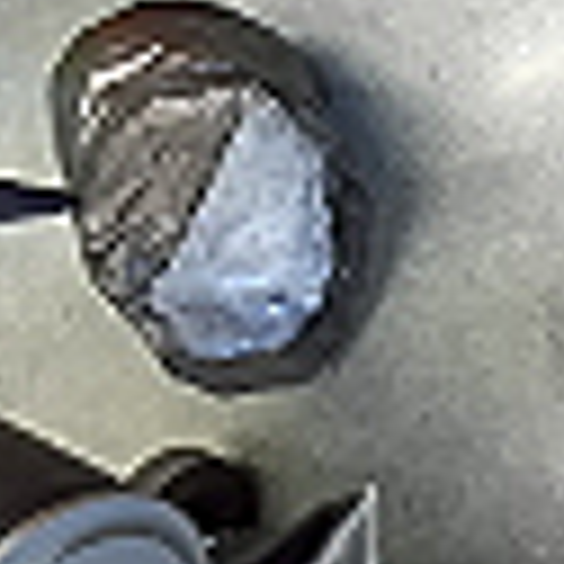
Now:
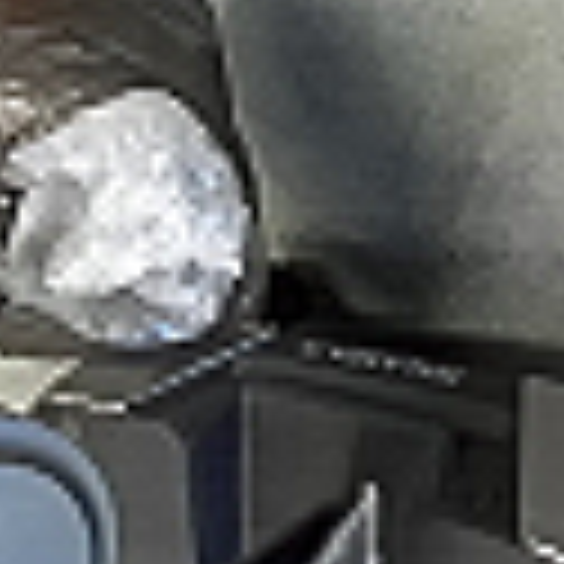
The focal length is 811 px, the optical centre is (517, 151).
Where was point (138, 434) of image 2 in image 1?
out of view
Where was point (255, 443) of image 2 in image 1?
out of view
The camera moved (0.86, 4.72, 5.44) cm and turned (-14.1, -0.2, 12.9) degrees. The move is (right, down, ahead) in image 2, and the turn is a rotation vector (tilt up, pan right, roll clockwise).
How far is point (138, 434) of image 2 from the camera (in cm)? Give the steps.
In image 1: out of view, so can't triangulate
Estimated depth ≈ 56.3 cm
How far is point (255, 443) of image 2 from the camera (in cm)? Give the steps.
In image 1: out of view, so can't triangulate
Estimated depth ≈ 55.6 cm
